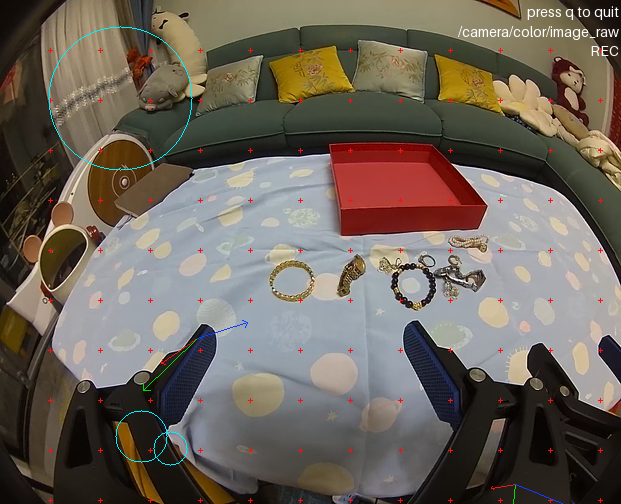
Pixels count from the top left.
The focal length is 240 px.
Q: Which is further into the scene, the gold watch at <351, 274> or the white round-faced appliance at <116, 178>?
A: the white round-faced appliance
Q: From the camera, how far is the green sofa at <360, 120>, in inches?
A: 34.5 inches
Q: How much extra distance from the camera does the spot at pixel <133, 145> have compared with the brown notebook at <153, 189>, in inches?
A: 14.2 inches
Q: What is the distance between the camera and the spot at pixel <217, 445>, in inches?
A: 6.8 inches
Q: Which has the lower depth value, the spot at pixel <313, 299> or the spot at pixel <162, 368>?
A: the spot at pixel <162, 368>
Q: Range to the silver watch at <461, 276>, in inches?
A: 10.9 inches
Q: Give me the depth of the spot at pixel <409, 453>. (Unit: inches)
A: 6.0 inches
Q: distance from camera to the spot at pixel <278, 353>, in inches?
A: 9.4 inches
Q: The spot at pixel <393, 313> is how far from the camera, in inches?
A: 10.2 inches
